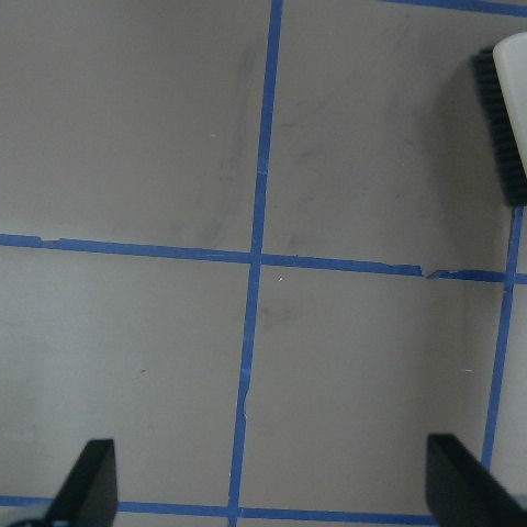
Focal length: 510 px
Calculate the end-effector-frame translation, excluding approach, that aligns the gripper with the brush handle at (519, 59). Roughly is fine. Right: 22cm; up: 20cm.
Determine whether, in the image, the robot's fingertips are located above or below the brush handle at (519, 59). Below.
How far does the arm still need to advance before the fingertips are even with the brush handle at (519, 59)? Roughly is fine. 26cm.
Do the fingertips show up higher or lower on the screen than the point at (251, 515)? Higher.
